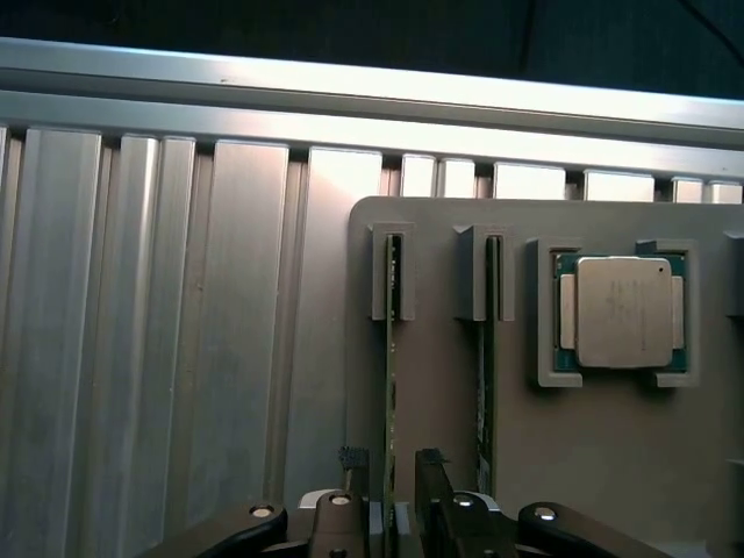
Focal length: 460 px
width across the square silver processor chip near [623, 293]: 4 centimeters
the square silver processor chip near [623, 293] depth from viewpoint: 17 centimeters
